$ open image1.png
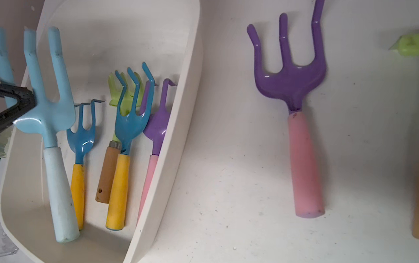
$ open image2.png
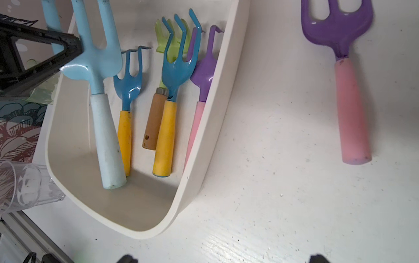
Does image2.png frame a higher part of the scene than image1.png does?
no

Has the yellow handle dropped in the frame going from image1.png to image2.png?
no

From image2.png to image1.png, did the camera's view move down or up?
up

